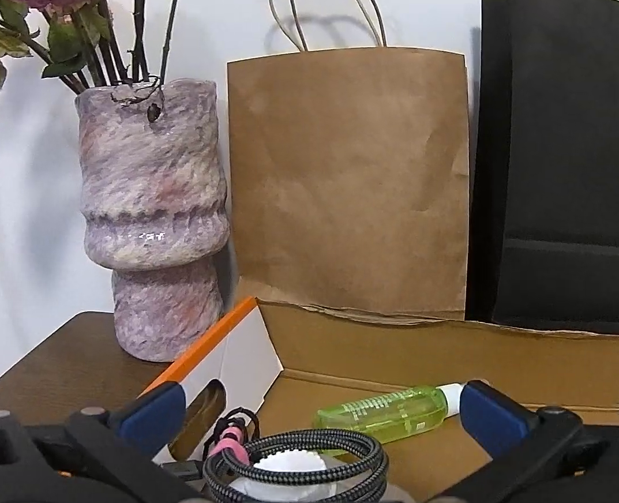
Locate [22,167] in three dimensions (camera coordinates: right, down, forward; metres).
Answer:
(-0.374, -0.115, 0.463)

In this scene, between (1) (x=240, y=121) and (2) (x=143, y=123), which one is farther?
(1) (x=240, y=121)

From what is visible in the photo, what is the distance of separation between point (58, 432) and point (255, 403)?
22.8 cm

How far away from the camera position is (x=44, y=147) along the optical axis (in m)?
0.450

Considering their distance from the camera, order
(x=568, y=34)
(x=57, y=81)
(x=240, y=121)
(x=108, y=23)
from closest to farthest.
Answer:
(x=568, y=34)
(x=108, y=23)
(x=240, y=121)
(x=57, y=81)

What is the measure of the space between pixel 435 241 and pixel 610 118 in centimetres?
17.4

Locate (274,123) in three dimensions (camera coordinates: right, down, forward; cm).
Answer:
(-3.0, -10.9, 35.2)

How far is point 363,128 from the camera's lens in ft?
1.084

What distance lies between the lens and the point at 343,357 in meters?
0.324

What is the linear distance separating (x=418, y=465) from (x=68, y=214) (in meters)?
0.467

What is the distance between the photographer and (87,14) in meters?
0.249

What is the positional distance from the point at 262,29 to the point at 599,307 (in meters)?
0.387

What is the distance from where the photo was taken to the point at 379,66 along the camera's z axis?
318 mm

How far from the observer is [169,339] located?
0.358m

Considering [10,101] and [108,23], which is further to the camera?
[10,101]

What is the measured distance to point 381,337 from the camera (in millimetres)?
310

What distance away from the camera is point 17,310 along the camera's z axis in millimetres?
535

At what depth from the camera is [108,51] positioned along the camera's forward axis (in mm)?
294

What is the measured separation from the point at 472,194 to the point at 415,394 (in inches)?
7.36

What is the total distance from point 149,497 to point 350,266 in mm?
300

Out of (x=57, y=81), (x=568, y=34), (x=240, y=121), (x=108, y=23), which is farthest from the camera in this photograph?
(x=57, y=81)

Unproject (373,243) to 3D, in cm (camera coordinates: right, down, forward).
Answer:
(5.1, -0.6, 34.3)

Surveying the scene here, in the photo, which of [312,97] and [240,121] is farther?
[240,121]
